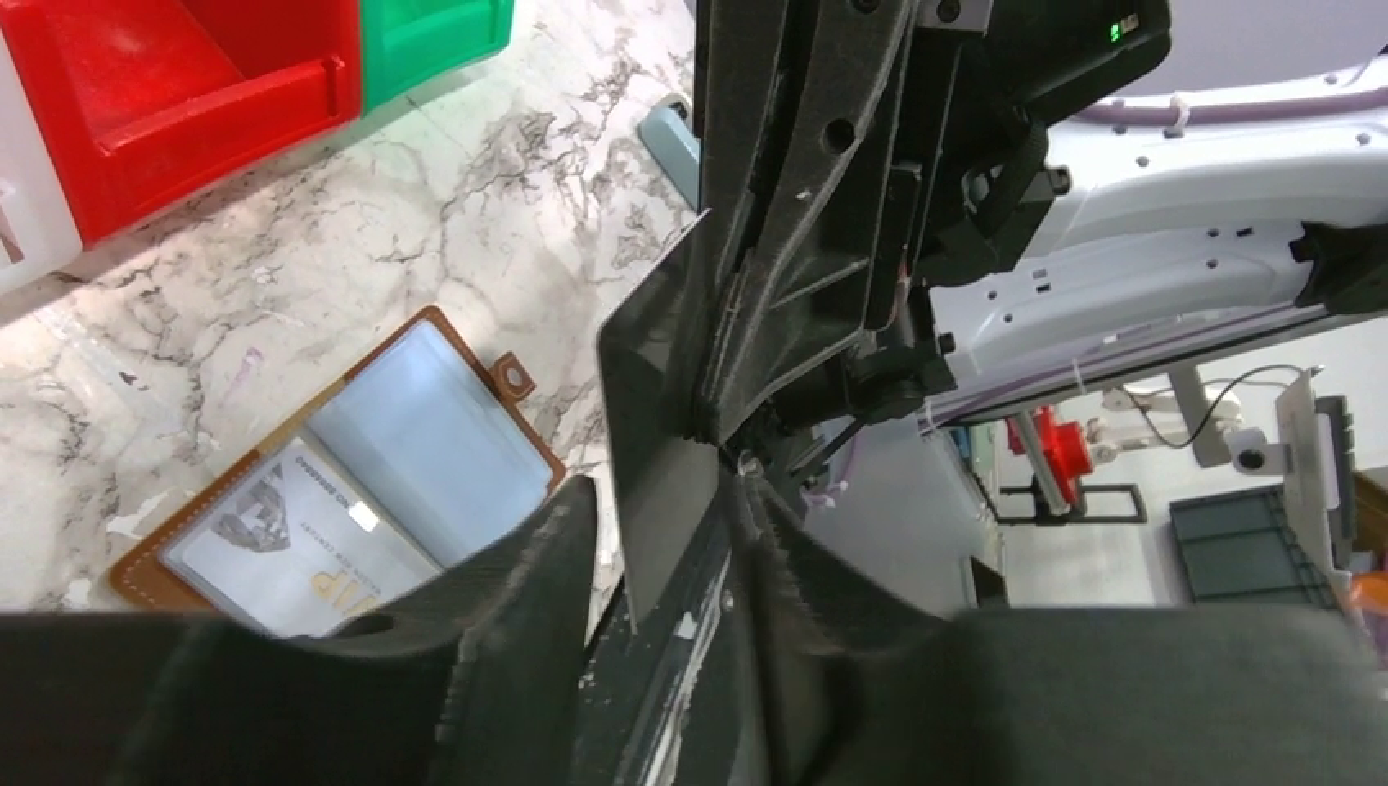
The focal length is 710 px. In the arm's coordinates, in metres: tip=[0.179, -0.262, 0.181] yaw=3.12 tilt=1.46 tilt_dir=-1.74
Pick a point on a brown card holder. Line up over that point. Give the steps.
Brown card holder: at (146, 582)
Where the gripper would land: (649, 496)
Error right in the image: about -0.044 m
Error up in the image: about -0.001 m
Image right, in the arm's axes = (cos(yaw), sin(yaw)) = (cos(3.12), sin(3.12)) = (-1.000, 0.022)
Image up, in the arm's axes = (-sin(yaw), cos(yaw)) = (-0.022, -1.000)
Move = error right * image right + error up * image up = -0.044 * (-1.000, 0.022) + (-0.001) * (-0.022, -1.000) = (0.044, 0.000) m
Target = tip + move = (0.179, -0.262) + (0.044, 0.000) = (0.223, -0.262) m
Length of the move = sqrt(0.044^2 + 0.000^2) = 0.044 m
Lined up before the move (within 0.02 m)? 0.044 >= 0.02, so no
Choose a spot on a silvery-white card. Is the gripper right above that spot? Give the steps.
Silvery-white card: at (297, 557)
Where the gripper would land: (649, 496)
Error right in the image: about -0.005 m
Error up in the image: about 0.016 m, ignoring height (the point only appears below the landing spot because of the viewpoint)
Image right, in the arm's axes = (cos(yaw), sin(yaw)) = (cos(3.12), sin(3.12)) = (-1.000, 0.022)
Image up, in the arm's axes = (-sin(yaw), cos(yaw)) = (-0.022, -1.000)
Move = error right * image right + error up * image up = -0.005 * (-1.000, 0.022) + 0.016 * (-0.022, -1.000) = (0.005, -0.016) m
Target = tip + move = (0.179, -0.262) + (0.005, -0.016) = (0.184, -0.278) m
Length of the move = sqrt(0.005^2 + (-0.016)^2) = 0.017 m
Lined up (within 0.02 m)? 0.017 < 0.02, so yes
